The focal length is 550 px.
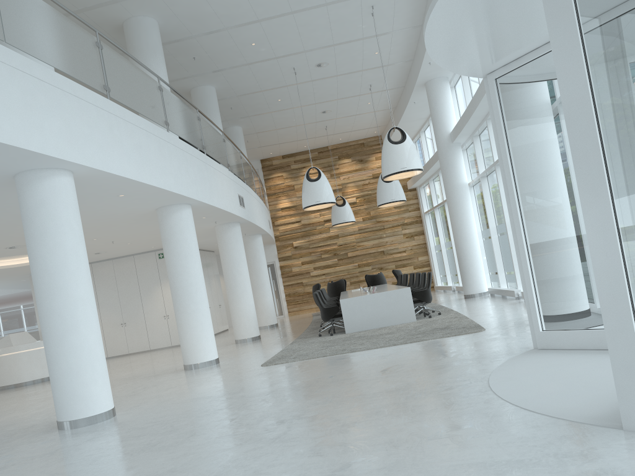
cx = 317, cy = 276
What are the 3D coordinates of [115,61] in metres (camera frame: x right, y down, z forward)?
(-2.97, -3.16, 8.09)

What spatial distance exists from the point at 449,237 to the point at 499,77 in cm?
1409

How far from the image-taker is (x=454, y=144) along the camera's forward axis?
15.1 metres

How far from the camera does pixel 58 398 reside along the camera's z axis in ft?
21.4

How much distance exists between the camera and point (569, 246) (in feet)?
18.6

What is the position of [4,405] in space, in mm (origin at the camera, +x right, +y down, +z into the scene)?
(-5708, 2361, 10014)

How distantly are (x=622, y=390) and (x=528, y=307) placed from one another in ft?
10.1

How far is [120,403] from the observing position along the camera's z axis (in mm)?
7784

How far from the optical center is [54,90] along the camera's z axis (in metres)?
6.40

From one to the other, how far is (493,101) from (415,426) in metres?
3.89

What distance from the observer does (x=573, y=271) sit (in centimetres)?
566

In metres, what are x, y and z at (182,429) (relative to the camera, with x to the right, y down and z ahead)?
(-1.33, 1.50, 5.40)

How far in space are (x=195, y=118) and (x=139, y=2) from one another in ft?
7.51

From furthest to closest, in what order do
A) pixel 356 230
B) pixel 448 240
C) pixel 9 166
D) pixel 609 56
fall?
pixel 356 230 > pixel 448 240 > pixel 9 166 > pixel 609 56

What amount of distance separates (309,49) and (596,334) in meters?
10.2

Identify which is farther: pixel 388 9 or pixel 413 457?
pixel 388 9

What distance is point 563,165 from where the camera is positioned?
5592mm

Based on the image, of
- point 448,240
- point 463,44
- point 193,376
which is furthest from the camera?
point 448,240

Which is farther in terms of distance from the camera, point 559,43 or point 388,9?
point 388,9

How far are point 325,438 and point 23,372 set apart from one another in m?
11.5

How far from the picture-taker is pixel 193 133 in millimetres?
10896

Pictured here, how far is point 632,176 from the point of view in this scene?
303cm

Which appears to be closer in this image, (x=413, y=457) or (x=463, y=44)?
(x=413, y=457)
